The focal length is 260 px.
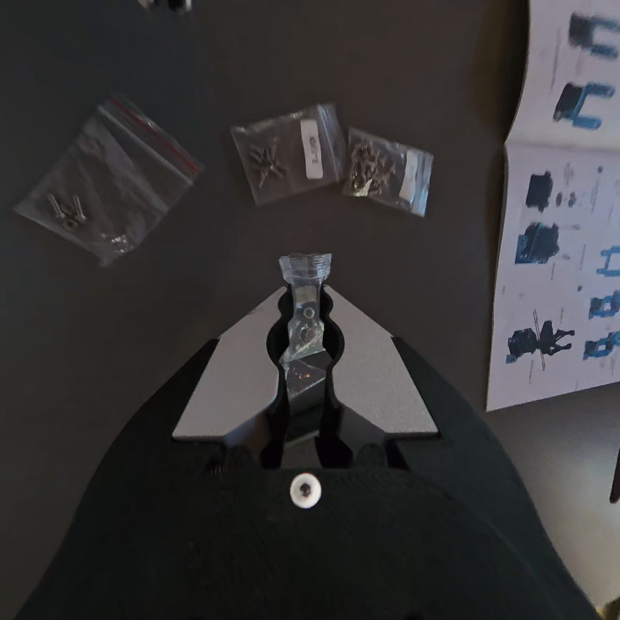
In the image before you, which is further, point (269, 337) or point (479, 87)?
point (479, 87)

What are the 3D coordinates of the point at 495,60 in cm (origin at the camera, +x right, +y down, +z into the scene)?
(12.5, -16.8, 17.5)

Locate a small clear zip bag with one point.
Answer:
(303, 332)

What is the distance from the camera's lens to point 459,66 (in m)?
0.169

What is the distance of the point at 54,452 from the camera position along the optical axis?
0.458 feet

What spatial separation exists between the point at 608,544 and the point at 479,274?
1.293 feet

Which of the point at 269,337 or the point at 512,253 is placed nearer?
the point at 269,337

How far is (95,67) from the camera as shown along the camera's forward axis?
0.121m

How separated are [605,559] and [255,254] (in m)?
0.533

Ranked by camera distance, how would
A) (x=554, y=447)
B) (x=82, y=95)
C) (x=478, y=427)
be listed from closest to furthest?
1. (x=478, y=427)
2. (x=82, y=95)
3. (x=554, y=447)

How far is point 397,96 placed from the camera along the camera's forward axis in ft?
0.529

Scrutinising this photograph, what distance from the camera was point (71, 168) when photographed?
0.124 meters

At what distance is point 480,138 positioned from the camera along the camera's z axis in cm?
18.1

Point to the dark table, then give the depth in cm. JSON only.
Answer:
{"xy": [201, 50], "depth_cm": 13.1}

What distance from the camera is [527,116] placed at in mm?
181

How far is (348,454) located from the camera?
0.183 meters

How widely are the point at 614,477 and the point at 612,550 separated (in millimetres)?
108

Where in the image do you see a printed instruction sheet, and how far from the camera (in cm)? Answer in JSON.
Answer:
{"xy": [553, 234], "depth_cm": 21.0}

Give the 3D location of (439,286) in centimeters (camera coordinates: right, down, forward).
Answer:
(9.5, -1.7, 19.0)

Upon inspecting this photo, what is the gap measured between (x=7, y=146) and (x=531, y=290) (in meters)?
0.337
